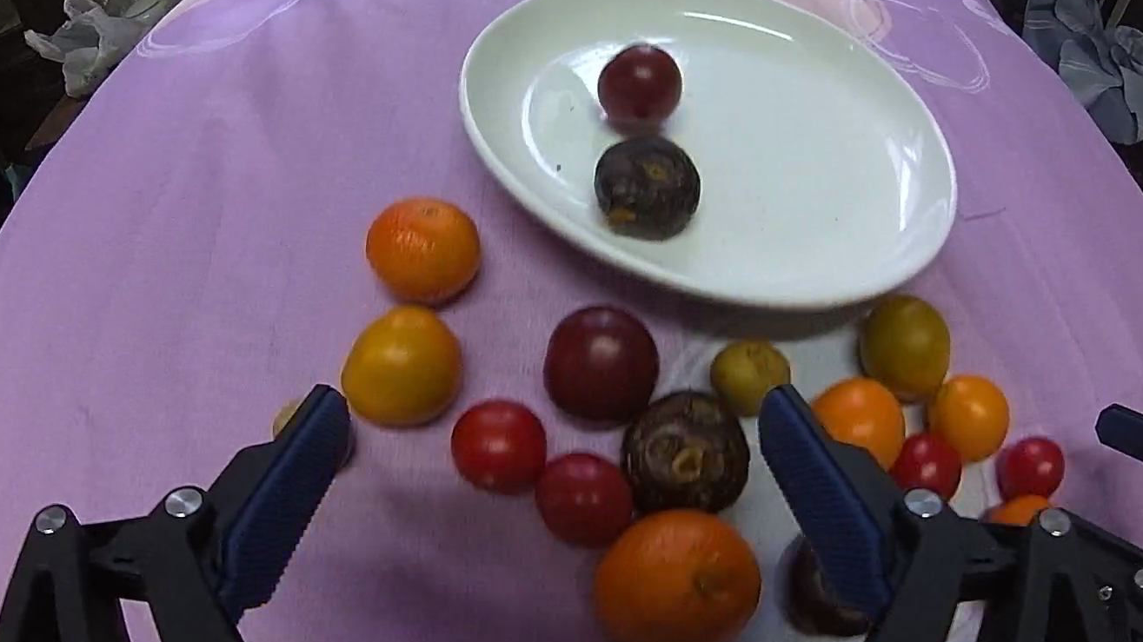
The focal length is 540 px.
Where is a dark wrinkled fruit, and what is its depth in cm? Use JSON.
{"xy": [645, 179], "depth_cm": 20.5}
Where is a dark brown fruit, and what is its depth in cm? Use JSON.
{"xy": [601, 355], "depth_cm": 15.9}
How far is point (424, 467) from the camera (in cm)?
16.4
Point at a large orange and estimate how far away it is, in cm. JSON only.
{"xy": [679, 582], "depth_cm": 11.1}
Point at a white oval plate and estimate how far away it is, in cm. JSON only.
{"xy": [828, 179], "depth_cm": 24.3}
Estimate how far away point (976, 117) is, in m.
0.297
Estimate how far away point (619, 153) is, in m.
0.213
